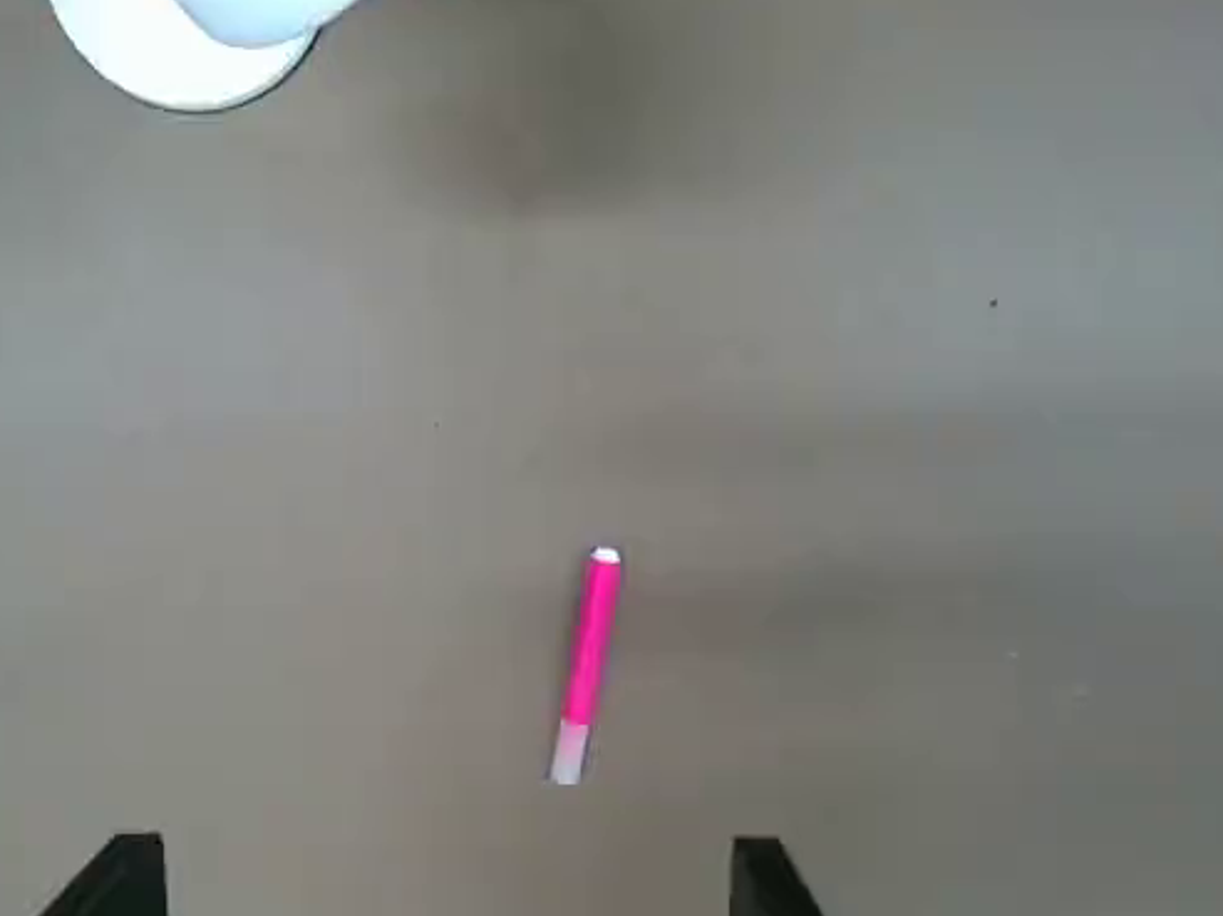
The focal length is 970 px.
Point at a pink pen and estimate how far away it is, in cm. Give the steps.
Pixel: (584, 666)
Edge pixels: (564, 786), (608, 546)
Size in the image = sqrt((608 - 564)^2 + (786 - 546)^2) = 244 px
Actual size ≈ 13.6 cm
Depth = focal length * actual size / size in the image = 970 * 13.6 / 244 = 54.1 cm
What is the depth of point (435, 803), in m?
0.543
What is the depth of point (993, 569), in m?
0.526
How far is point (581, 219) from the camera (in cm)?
49.4
